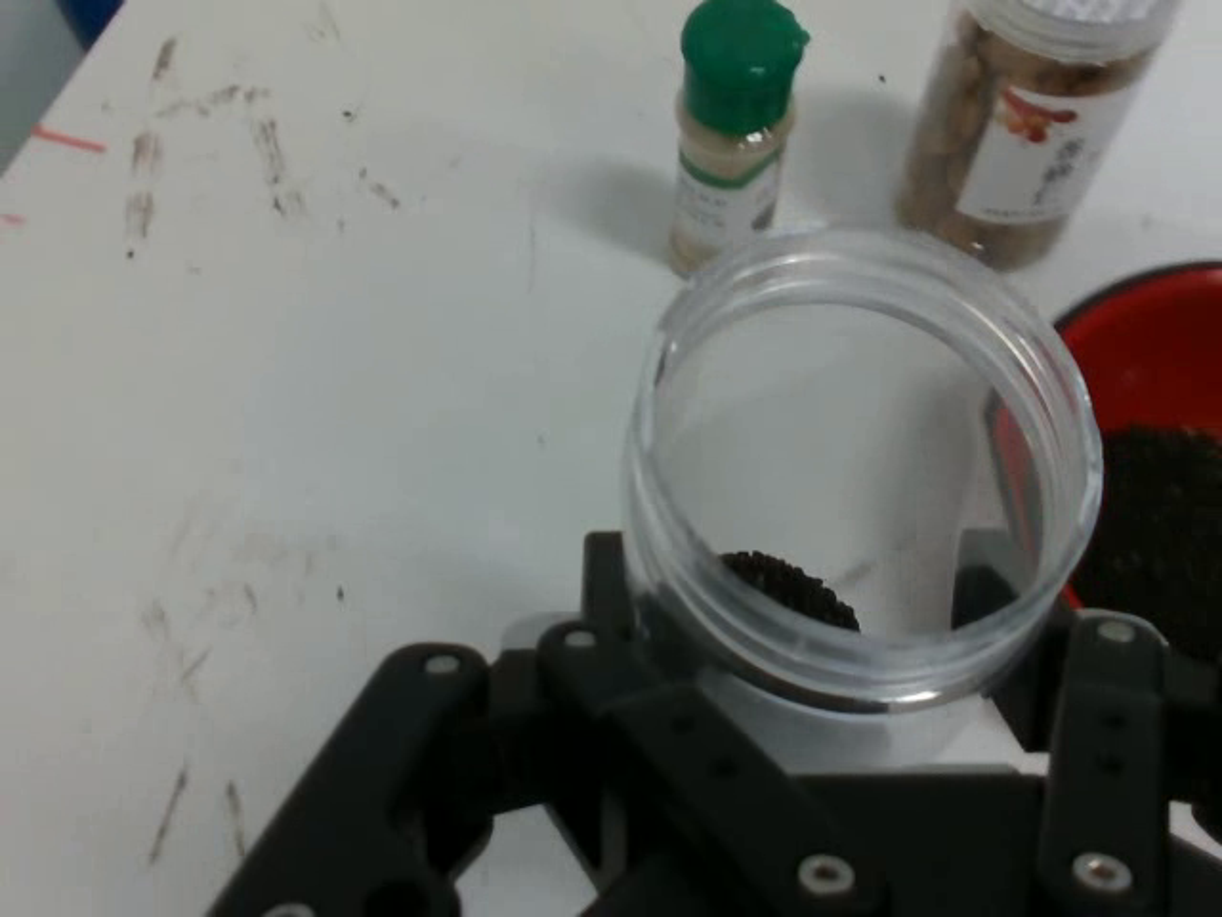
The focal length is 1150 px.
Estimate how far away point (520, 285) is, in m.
0.422
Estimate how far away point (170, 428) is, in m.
0.399
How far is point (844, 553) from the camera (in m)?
0.371
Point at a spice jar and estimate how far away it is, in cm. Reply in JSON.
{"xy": [1033, 86], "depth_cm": 33.8}
